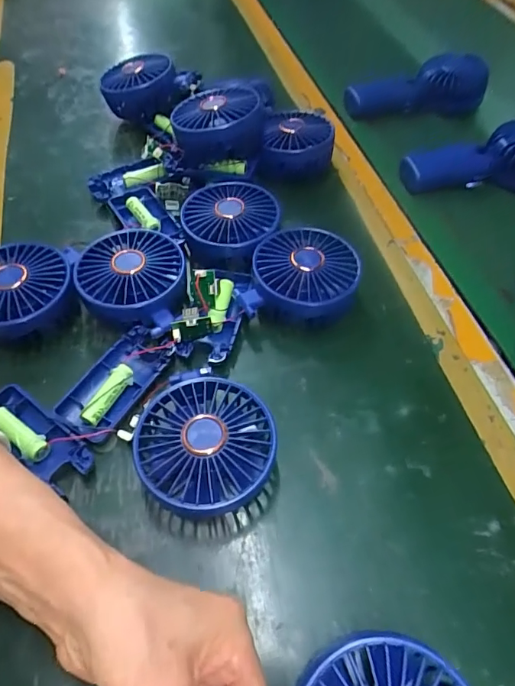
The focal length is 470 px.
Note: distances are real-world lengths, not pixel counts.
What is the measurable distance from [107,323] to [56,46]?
555 millimetres

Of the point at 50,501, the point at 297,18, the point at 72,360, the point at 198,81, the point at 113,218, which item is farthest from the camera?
the point at 297,18

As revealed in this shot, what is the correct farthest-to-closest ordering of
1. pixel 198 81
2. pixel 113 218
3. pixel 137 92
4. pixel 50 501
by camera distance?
pixel 198 81 > pixel 137 92 > pixel 113 218 > pixel 50 501

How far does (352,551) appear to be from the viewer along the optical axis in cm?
29.0

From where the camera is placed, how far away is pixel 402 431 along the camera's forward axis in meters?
0.334

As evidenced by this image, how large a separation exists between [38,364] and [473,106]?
602 mm

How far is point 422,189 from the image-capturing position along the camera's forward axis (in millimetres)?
518

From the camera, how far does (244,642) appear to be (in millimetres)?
223

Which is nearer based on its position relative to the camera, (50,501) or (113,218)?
(50,501)

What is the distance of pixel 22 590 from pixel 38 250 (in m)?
0.266

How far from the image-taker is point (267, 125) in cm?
48.8

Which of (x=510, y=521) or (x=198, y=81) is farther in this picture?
(x=198, y=81)

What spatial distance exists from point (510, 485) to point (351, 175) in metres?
0.351

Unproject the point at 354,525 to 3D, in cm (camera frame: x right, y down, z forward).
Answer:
(6.2, 11.7, 29.9)

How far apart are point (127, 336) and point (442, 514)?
258mm

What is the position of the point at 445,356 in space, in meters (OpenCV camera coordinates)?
(0.148, 0.011, 0.369)

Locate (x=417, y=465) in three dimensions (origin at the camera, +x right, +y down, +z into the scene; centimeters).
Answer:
(10.9, 8.3, 31.9)

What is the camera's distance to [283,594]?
27.6 cm

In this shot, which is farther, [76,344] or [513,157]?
[513,157]

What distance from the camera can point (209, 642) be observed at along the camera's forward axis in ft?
0.698

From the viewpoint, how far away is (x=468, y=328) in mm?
388

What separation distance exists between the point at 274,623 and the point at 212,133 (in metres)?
0.395

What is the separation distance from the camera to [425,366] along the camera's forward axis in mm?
367
